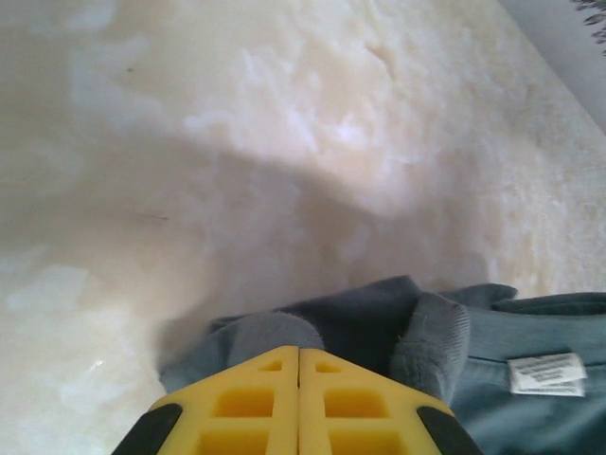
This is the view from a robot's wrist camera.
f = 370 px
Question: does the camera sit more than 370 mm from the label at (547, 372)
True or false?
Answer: False.

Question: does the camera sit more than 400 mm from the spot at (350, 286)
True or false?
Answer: False.

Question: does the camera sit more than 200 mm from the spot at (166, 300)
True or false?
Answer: False.

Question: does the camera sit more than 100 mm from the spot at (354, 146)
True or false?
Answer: True.

